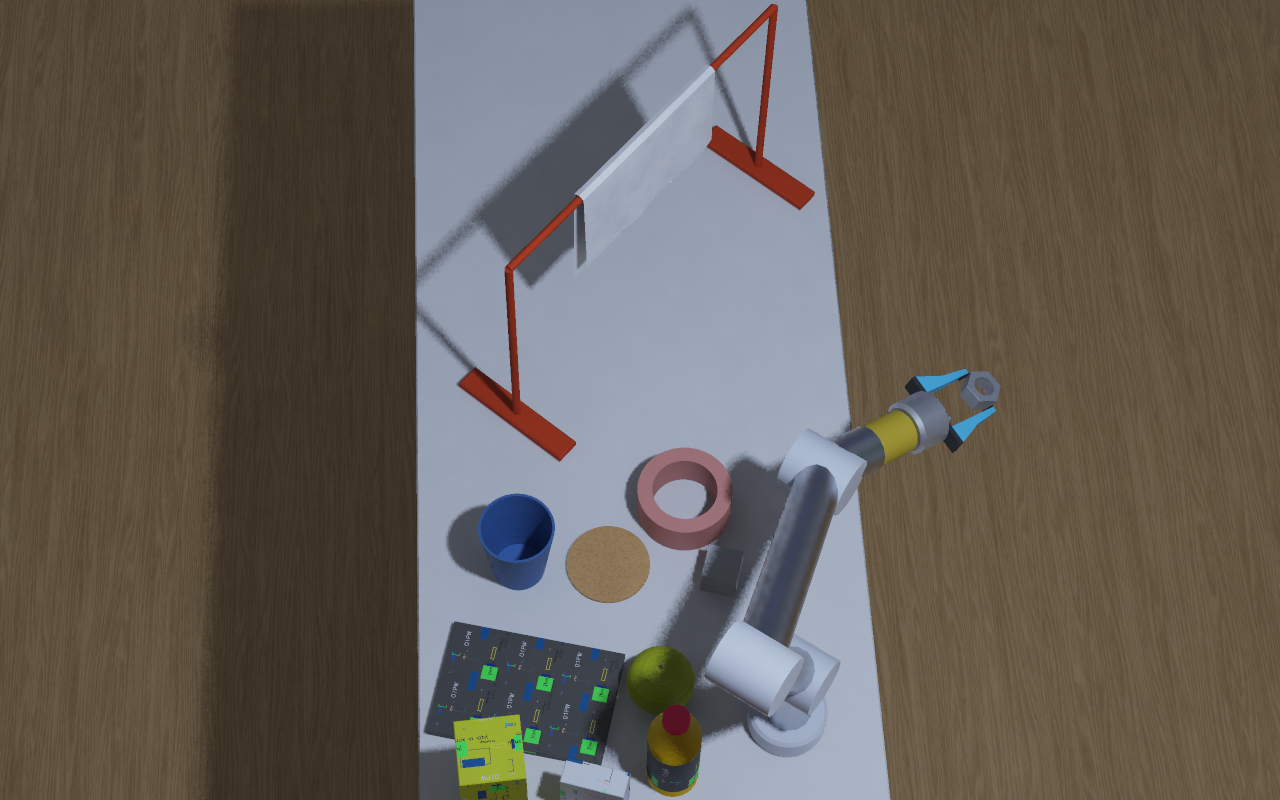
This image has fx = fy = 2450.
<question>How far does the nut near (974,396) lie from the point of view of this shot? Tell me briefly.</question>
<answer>2.76 m.</answer>
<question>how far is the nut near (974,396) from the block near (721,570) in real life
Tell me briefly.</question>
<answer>0.35 m or so.</answer>
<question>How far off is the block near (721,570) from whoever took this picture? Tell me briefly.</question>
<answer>2.80 m from the camera.</answer>
